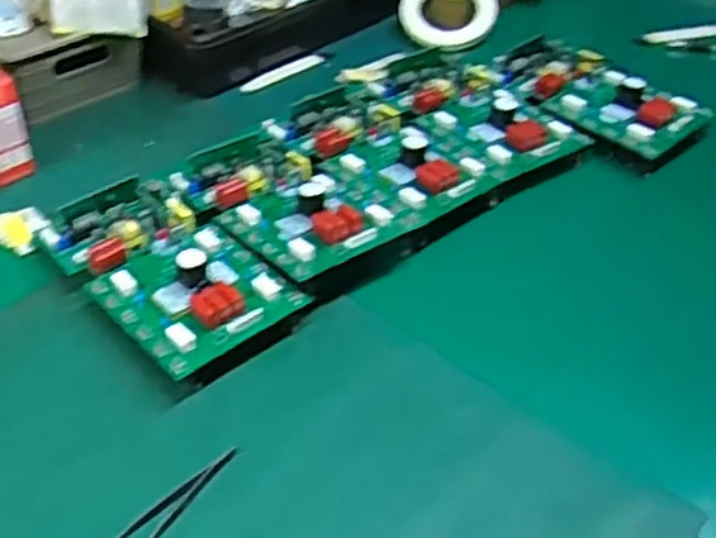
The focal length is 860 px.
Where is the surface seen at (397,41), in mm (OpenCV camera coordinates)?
(48, -282, 1057)

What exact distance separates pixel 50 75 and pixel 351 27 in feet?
1.249

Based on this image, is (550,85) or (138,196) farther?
(550,85)

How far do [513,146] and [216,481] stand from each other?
44.2 cm

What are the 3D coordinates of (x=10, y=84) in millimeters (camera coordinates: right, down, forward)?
(-322, -171, 773)

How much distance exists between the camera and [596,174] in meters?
0.890

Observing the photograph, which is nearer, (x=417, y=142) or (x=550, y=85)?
(x=417, y=142)

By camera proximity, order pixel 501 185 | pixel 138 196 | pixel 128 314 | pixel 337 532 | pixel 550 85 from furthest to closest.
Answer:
pixel 550 85 → pixel 501 185 → pixel 138 196 → pixel 128 314 → pixel 337 532

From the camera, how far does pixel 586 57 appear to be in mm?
944

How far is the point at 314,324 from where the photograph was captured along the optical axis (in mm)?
664

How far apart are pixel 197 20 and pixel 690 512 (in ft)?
2.795

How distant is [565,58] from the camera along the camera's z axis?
3.085 feet

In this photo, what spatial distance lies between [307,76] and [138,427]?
525mm

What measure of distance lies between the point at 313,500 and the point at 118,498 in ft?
0.434

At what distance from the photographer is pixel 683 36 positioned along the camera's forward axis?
1.052m

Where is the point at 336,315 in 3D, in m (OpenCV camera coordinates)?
(-0.017, 0.036, 0.677)

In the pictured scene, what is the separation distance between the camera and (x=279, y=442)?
22.82 inches

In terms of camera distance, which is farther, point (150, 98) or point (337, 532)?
point (150, 98)

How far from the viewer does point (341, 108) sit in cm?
85.4

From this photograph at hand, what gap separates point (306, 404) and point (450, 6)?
0.633m

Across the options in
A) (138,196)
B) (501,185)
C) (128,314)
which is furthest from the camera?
(501,185)

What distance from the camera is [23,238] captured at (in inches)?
29.12

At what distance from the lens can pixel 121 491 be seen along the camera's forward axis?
1.882 ft
